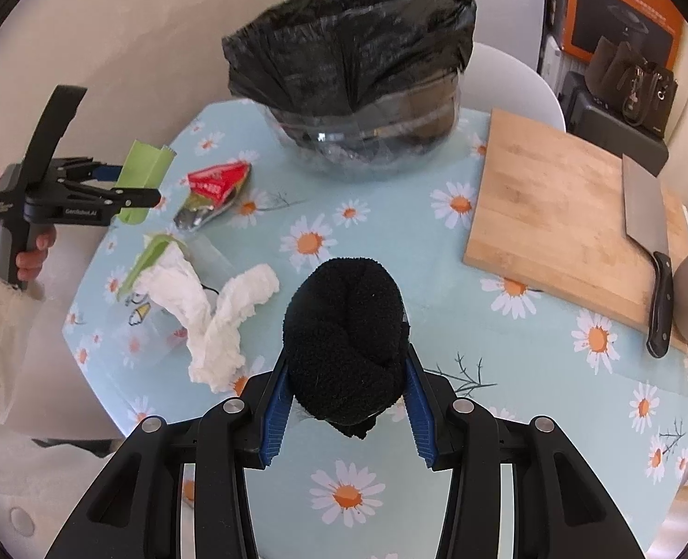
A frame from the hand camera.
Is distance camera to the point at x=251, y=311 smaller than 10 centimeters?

No

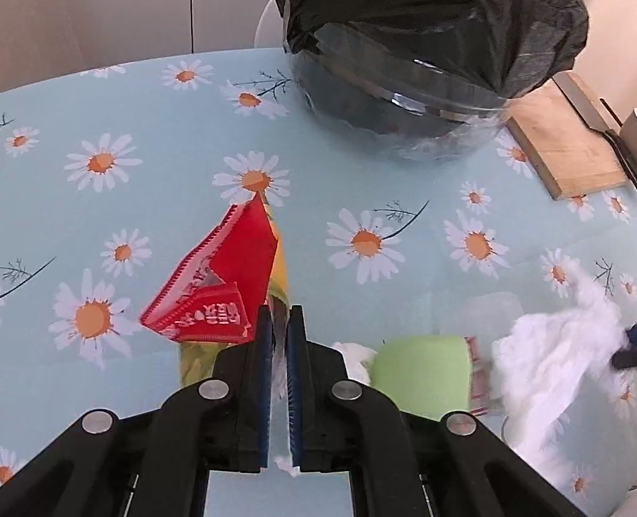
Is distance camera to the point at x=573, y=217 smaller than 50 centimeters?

Yes

